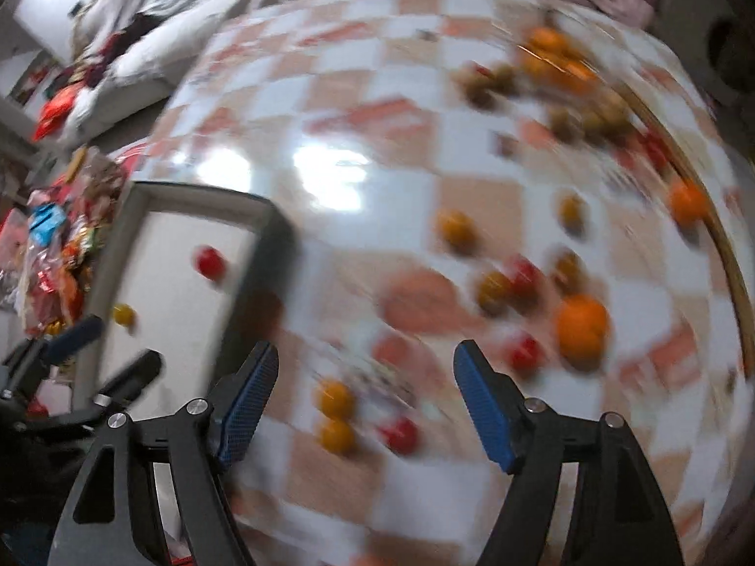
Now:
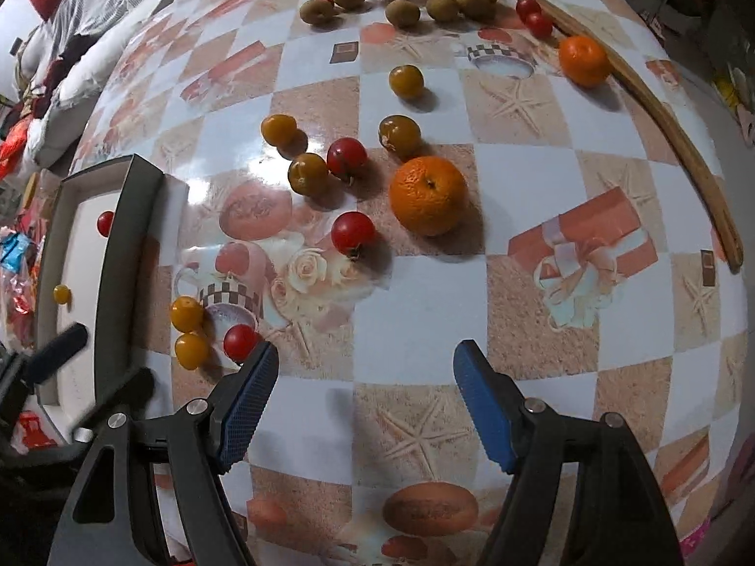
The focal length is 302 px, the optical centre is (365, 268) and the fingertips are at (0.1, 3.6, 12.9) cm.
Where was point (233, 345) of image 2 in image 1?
[392, 435]
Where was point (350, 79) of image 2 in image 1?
[515, 185]
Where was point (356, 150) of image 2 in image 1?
[533, 276]
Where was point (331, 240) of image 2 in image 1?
[501, 354]
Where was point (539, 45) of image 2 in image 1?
[654, 176]
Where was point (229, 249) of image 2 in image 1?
[386, 337]
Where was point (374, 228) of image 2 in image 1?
[539, 350]
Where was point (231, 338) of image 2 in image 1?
[389, 429]
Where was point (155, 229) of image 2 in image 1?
[277, 286]
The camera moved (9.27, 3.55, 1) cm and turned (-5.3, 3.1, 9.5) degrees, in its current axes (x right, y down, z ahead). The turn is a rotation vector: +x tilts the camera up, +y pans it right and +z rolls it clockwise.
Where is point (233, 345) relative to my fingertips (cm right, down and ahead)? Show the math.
Same point in image 1: (392, 435)
Lens distortion: too large to triangulate
Estimated depth ≈ 14.4 cm
Right of the camera ≈ -6.9 cm
Down from the camera ≈ 4.0 cm
From the fingertips = (right, down, depth) - fingertips = (-6.9, 4.0, 14.4) - (0.1, 3.6, 12.9) = (-7.0, 0.4, 1.5) cm
Between the fingers? no
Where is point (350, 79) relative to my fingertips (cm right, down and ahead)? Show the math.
Same point in image 1: (515, 185)
Lens distortion: too large to triangulate
Estimated depth ≈ 17.5 cm
Right of the camera ≈ -1.0 cm
Down from the camera ≈ -12.7 cm
From the fingertips = (right, down, depth) - fingertips = (-1.0, -12.7, 17.5) - (0.1, 3.6, 12.9) = (-1.1, -16.3, 4.6) cm
Between the fingers? no
